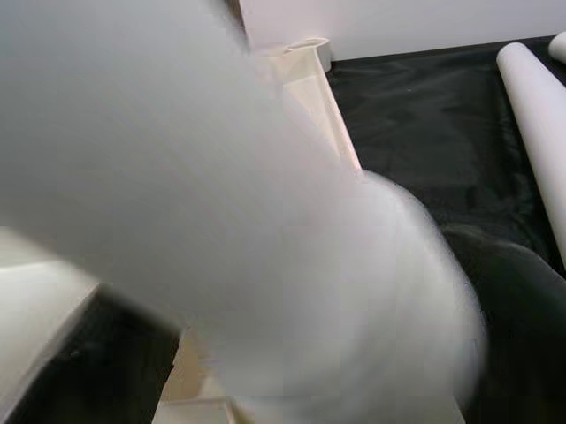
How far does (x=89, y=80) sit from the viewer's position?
48 millimetres

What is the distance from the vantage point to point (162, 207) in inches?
2.09

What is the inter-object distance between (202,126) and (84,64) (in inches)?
0.67

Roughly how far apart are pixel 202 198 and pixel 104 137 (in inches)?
0.62

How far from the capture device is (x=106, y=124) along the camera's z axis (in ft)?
0.161

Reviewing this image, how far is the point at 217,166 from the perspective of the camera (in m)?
0.054

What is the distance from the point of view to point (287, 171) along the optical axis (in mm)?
58

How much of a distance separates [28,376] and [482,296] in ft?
0.251

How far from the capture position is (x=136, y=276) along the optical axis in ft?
0.198

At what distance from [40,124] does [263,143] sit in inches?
1.20

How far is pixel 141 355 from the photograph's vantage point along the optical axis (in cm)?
6.7

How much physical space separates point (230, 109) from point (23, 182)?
3.1cm

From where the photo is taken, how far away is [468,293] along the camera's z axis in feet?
0.204

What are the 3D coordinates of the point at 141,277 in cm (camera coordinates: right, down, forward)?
(-2.4, 1.2, 6.0)

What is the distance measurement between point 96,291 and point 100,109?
39 millimetres

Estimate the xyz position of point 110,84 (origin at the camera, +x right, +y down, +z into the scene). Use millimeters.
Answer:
(-24, -17, 49)

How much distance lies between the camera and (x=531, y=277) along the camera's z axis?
0.200ft

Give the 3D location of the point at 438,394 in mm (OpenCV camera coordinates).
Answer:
(26, 32, 60)
